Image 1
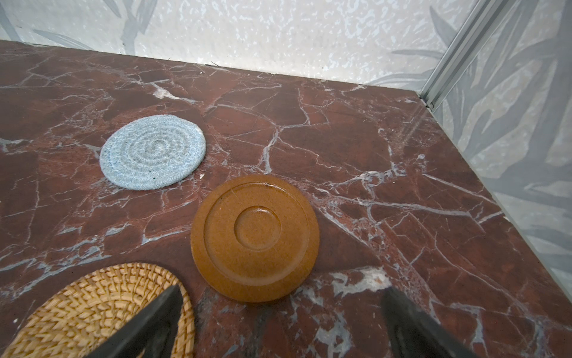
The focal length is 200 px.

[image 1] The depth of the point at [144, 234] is 17.0 cm.
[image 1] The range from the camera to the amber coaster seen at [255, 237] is 17.1 cm.
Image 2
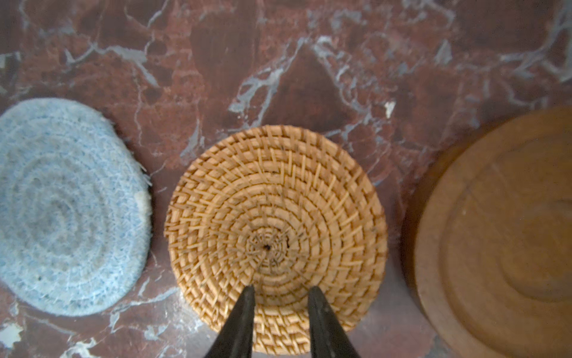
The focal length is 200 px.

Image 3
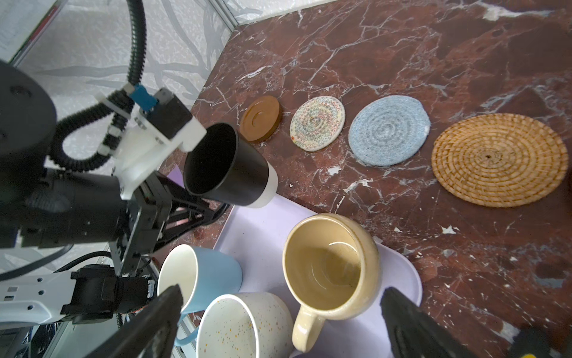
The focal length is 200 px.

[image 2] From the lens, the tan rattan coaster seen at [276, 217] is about 9.5 cm away.
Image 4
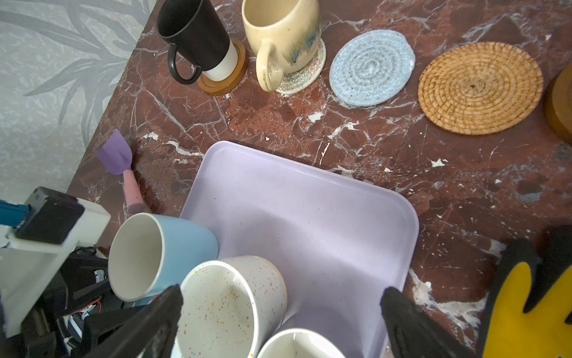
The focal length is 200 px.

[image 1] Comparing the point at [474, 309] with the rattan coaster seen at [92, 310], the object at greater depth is the point at [474, 309].
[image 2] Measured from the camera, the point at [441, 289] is 8.5 cm away.
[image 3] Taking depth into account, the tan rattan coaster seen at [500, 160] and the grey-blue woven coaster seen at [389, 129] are 11.8 cm apart.
